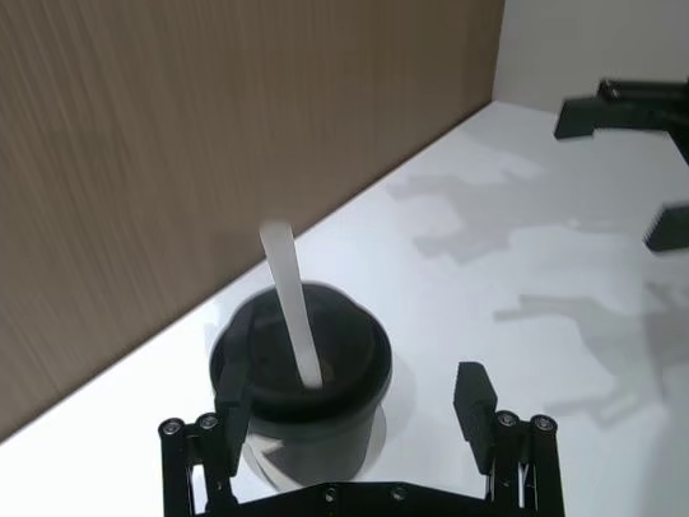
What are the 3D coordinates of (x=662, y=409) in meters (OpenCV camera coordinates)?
(0.224, 0.106, 0.350)

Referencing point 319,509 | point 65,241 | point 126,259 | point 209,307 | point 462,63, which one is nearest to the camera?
point 319,509

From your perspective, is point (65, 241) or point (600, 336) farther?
point (600, 336)

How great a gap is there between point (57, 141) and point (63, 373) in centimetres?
15.4

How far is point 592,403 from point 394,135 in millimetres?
347

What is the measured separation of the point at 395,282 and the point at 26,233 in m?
0.292

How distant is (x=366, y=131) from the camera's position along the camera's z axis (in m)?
0.514

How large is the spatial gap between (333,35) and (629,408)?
14.34 inches

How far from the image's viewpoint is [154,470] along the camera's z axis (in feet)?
1.025

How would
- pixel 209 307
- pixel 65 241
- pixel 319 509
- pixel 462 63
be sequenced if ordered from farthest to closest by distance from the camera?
pixel 462 63
pixel 209 307
pixel 65 241
pixel 319 509

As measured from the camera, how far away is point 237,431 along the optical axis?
0.514ft

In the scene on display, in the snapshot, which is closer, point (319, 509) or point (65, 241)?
point (319, 509)

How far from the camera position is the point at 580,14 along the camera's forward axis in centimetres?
62.7

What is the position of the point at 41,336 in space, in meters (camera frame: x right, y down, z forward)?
(-0.190, 0.049, 0.306)

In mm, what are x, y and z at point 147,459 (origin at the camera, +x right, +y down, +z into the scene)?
(-129, 131, 319)

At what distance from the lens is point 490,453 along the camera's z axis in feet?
0.485

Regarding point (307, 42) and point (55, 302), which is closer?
point (55, 302)

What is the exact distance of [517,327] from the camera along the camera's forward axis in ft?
1.350

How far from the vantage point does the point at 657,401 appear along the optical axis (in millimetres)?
354

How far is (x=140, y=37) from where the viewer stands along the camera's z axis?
290 millimetres

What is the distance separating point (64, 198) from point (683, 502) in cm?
40.8

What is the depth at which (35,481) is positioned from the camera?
307 mm

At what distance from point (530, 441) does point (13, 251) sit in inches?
10.95
